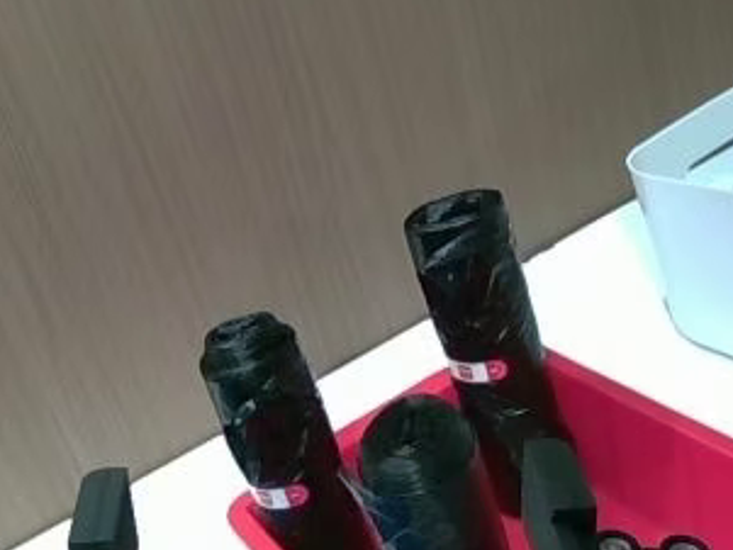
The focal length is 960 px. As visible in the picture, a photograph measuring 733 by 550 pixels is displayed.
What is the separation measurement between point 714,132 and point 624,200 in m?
0.17

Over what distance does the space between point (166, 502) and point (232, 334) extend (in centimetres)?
23.0

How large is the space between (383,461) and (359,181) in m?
0.36

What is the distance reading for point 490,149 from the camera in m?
0.68

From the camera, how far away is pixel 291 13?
57.6 cm

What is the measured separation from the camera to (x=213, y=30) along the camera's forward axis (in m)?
0.56

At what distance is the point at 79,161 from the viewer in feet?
1.76

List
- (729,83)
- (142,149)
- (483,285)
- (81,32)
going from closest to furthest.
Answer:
(483,285)
(81,32)
(142,149)
(729,83)

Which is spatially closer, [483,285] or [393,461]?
[393,461]

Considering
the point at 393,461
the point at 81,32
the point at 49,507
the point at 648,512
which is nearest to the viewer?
the point at 393,461

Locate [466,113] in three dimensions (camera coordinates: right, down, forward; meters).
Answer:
(0.068, -0.113, 0.663)

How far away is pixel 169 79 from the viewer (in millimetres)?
549

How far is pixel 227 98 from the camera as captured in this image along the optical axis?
22.51 inches

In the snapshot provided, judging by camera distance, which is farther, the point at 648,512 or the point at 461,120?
the point at 461,120

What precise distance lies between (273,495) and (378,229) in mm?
275

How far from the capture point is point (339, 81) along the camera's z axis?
1.992ft

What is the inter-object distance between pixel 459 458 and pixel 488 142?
1.344ft

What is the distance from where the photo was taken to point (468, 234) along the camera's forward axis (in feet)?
1.40

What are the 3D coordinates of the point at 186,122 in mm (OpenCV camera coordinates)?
(-108, -91, 562)

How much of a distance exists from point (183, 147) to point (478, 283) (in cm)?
22.2

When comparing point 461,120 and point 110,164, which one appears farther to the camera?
point 461,120

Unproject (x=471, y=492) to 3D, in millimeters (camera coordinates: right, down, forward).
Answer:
(31, 66, 306)

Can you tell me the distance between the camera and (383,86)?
2.047 ft
